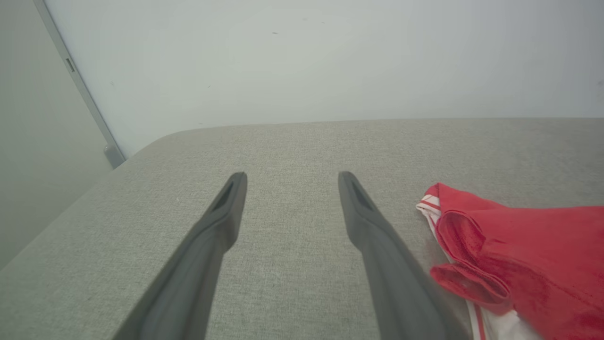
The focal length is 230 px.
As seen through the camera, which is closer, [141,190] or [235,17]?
[141,190]

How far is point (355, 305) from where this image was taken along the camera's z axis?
17.9 cm

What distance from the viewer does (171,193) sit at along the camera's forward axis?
1.009ft

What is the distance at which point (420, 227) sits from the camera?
0.23 meters

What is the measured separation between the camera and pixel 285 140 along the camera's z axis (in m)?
0.41

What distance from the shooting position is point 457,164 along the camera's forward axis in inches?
11.95

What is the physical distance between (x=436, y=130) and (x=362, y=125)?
5.03 inches

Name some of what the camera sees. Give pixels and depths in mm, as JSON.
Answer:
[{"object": "garment", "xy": [519, 255], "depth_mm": 149}]

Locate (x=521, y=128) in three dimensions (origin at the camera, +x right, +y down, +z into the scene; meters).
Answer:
(0.374, -0.057, 0.383)

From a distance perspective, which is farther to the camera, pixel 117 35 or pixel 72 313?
pixel 117 35

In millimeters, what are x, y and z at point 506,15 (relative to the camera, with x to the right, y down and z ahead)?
(470, -337, 509)

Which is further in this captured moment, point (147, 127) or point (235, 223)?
point (147, 127)

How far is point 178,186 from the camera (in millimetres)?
321

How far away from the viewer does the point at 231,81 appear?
0.65 meters

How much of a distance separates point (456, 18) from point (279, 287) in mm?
667

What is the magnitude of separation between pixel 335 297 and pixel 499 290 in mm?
112

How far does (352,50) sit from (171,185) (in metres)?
0.51

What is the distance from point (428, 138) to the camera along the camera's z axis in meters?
0.38
